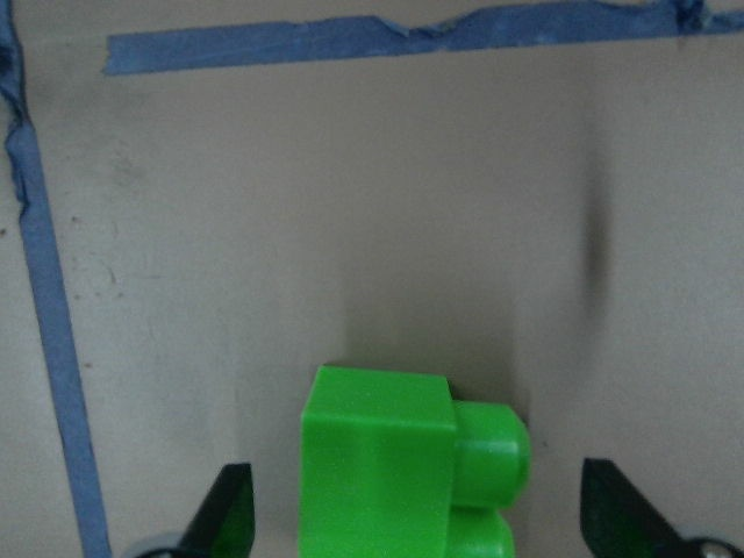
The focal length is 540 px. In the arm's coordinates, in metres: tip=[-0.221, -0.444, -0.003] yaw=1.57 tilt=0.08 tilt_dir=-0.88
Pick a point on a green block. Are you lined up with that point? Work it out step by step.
Green block: at (409, 467)
Spot straight below the gripper: (414, 473)
Error right in the picture: about -0.001 m
Error up in the picture: about 0.017 m
Picture right, in the arm's axes = (cos(yaw), sin(yaw)) = (cos(1.57), sin(1.57)) = (0.001, 1.000)
Picture up, in the arm's axes = (-sin(yaw), cos(yaw)) = (-1.000, 0.001)
Move = error right * picture right + error up * picture up = -0.001 * (0.001, 1.000) + 0.017 * (-1.000, 0.001) = (-0.017, -0.001) m
Goal = tip + move = (-0.221, -0.444) + (-0.017, -0.001) = (-0.238, -0.445) m
Distance to move = sqrt((-0.017)^2 + (-0.001)^2) = 0.017 m
Lined up (within 0.02 m)? 0.017 < 0.02, so yes
